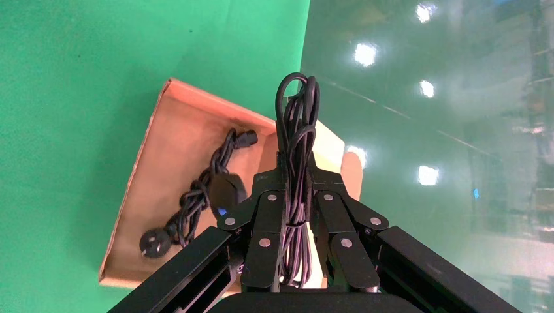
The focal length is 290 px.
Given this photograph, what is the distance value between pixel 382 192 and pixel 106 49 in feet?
1.996

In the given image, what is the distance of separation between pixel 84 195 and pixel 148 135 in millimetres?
101

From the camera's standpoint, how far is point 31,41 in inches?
12.51

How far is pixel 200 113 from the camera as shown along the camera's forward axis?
1.349 ft

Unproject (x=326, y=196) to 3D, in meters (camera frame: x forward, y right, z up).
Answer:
(0.116, 0.020, -0.015)

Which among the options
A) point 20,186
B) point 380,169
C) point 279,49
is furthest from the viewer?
point 380,169

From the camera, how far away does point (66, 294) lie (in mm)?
308

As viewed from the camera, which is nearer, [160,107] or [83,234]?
[83,234]

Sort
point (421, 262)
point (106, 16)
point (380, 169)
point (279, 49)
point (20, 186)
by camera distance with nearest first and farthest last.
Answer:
point (421, 262)
point (20, 186)
point (106, 16)
point (279, 49)
point (380, 169)

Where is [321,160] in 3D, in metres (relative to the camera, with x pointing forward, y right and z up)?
(0.511, 0.075, -0.001)

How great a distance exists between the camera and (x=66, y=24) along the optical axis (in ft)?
1.110

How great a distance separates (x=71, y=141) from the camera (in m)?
0.326

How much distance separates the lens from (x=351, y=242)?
0.090m

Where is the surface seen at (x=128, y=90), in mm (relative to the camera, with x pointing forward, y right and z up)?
(366, -194, 90)

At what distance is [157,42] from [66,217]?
0.822 feet

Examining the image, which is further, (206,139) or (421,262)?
(206,139)

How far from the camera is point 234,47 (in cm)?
46.0

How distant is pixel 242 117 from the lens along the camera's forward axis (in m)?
0.414

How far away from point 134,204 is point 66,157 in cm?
9.1

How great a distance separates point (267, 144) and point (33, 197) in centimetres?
29.7

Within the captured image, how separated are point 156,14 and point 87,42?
0.330 ft

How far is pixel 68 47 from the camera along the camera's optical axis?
336mm

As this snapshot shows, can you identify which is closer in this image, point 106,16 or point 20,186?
point 20,186
